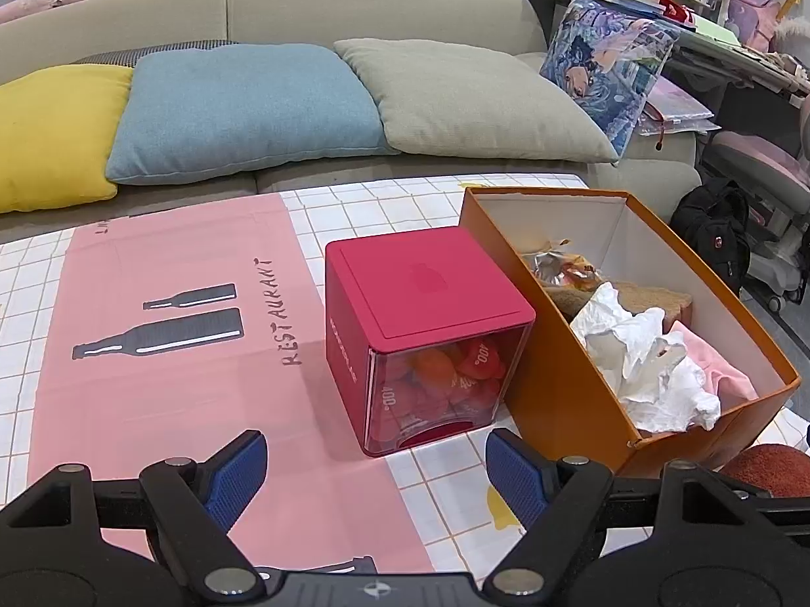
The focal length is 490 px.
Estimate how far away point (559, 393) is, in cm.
32.3
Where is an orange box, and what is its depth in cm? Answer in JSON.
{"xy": [562, 403], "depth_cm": 32.0}
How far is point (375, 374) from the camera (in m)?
0.30
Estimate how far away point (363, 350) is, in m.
0.30
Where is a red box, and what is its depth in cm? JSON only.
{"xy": [426, 323], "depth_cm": 30.1}
